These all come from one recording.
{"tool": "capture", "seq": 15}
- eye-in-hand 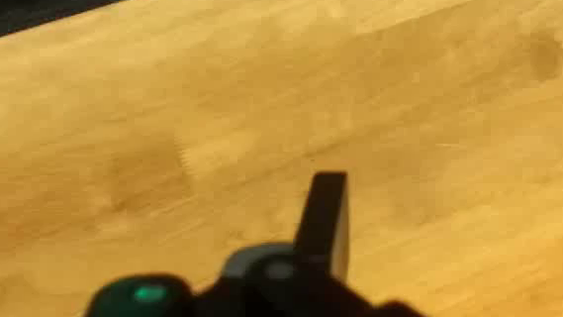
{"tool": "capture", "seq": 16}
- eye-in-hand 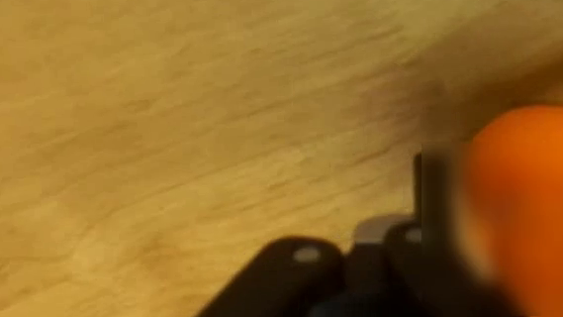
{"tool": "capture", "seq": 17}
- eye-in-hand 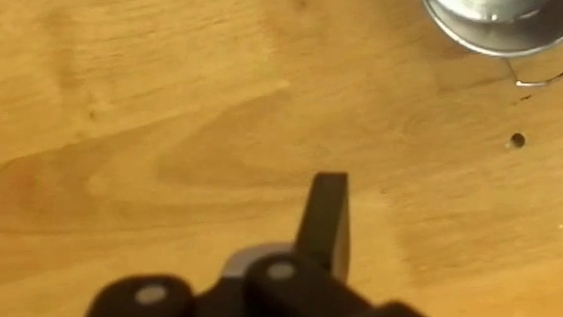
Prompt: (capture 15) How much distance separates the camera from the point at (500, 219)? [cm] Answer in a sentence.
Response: It's about 54.4 cm away.

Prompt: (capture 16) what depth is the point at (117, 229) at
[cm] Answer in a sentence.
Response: The depth is 22.0 cm.

